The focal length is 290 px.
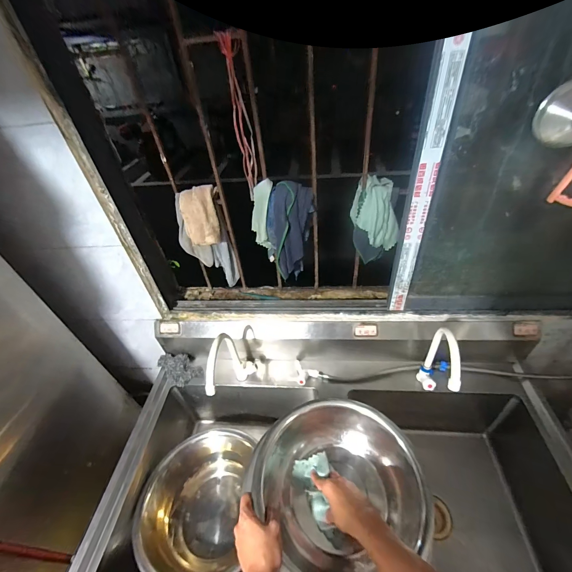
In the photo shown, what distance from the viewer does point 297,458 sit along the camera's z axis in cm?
65.2

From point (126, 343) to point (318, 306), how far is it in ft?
2.497

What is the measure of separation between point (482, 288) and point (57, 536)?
1572 millimetres

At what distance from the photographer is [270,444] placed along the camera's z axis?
24.76 inches

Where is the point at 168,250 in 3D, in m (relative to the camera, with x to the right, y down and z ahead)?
(-0.414, -0.124, 1.023)

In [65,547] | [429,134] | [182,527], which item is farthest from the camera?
[65,547]

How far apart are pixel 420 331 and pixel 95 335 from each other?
1.110 m

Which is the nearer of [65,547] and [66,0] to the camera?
[66,0]

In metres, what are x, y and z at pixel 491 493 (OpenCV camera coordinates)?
(0.646, 0.652, 0.914)

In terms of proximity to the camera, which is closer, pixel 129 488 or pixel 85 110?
pixel 85 110

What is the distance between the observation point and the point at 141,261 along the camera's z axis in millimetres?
857

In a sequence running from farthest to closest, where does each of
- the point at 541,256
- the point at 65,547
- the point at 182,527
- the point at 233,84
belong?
the point at 65,547 → the point at 182,527 → the point at 541,256 → the point at 233,84

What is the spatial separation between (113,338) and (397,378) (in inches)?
39.98

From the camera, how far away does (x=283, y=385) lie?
0.940 m

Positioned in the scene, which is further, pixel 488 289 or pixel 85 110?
pixel 488 289

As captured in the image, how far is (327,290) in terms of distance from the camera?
1030 mm

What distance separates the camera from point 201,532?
842 mm

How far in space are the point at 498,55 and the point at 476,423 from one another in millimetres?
1035

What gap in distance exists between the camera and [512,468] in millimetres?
914

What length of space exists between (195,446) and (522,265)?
1.059 meters

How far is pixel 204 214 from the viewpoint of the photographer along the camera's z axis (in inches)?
32.39

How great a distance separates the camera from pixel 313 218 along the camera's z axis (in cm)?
85.3

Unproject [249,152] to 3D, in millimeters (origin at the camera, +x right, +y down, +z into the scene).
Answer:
(-93, -342, 744)
